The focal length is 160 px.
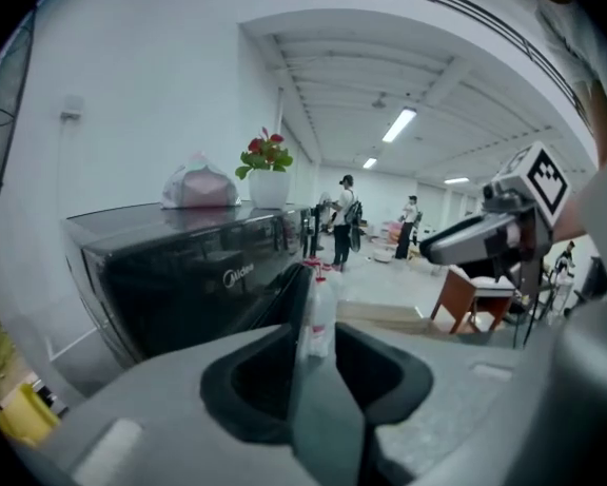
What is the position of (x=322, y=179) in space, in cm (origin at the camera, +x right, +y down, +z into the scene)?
(61.4, -202.0, 483.7)

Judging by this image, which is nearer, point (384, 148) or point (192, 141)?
point (192, 141)

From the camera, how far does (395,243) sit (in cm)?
384.2

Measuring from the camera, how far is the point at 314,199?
16.081 feet

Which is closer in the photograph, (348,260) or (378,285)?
(378,285)

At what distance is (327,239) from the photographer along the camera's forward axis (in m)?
4.613

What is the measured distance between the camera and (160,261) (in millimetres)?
91

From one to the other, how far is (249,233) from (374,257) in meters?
3.576

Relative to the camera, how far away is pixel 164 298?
0.300ft

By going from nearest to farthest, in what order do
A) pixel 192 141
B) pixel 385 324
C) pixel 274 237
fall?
pixel 274 237 < pixel 192 141 < pixel 385 324

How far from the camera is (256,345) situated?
0.238 feet

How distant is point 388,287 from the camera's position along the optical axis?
2.114m

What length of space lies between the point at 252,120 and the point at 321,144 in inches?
125.26

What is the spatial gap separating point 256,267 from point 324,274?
98.1 centimetres

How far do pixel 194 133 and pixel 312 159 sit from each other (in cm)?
424.9

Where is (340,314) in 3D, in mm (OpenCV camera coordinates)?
(356, 687, 1412)

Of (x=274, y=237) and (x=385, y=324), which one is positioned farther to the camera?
(x=385, y=324)

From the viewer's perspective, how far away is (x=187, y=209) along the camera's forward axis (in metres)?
0.236

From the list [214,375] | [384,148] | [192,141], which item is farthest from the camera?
[384,148]

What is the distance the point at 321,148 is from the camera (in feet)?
13.520

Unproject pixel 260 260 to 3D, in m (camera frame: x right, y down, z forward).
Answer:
(-0.052, 0.022, 0.189)

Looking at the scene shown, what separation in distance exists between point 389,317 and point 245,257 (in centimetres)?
166.4

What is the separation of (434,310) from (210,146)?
2332mm
